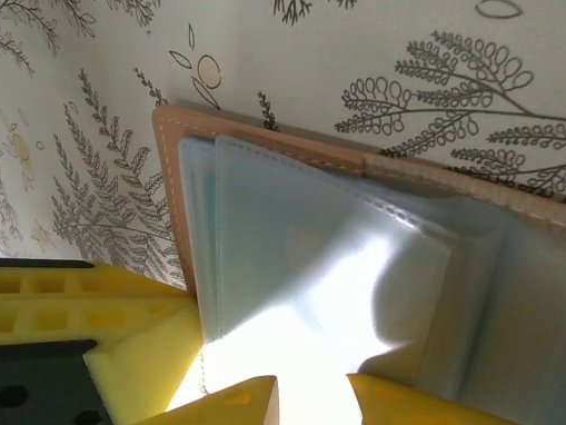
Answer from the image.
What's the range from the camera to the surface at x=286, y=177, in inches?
Around 3.3 inches.

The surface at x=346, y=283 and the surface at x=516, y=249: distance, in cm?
It comes to 3.2 centimetres.

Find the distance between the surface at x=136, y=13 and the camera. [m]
It's 0.109 metres away.

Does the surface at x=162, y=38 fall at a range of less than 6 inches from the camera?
yep

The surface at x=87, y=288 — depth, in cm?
12.8 centimetres from the camera.

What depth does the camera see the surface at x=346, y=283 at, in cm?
Looks like 8.3 centimetres.

